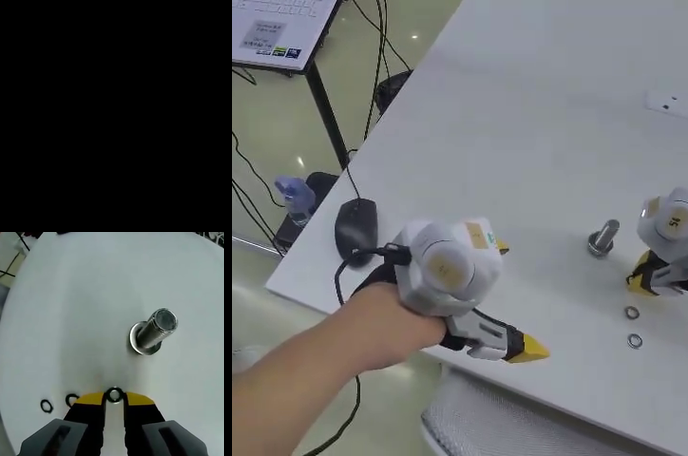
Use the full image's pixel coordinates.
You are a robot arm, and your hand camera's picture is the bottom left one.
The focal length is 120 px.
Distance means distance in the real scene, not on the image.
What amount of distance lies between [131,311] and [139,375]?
0.077m

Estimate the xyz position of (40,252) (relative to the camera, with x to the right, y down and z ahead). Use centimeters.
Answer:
(-16.1, -20.7, 17.8)

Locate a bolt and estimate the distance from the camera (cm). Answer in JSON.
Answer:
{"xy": [152, 332], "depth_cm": 8.3}

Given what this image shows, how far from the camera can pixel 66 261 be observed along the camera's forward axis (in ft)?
0.543

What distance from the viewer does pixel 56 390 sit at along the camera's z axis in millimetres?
124

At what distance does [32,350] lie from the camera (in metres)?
0.133

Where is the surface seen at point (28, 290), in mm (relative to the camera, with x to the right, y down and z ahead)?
(-141, -90, 154)

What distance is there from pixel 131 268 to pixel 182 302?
94 mm

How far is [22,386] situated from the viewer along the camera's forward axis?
123mm

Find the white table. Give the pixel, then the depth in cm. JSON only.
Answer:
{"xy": [66, 315], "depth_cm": 14.3}

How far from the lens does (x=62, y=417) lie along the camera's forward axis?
0.117 meters

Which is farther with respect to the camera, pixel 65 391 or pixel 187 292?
pixel 187 292

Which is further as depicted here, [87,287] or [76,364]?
[87,287]

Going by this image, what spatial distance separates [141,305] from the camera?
147mm

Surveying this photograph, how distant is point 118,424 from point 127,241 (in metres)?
0.307

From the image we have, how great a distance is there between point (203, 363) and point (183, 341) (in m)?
0.048

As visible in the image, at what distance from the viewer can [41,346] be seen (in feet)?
0.441

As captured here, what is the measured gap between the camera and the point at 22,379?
0.409 ft

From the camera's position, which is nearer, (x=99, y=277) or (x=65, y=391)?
(x=65, y=391)
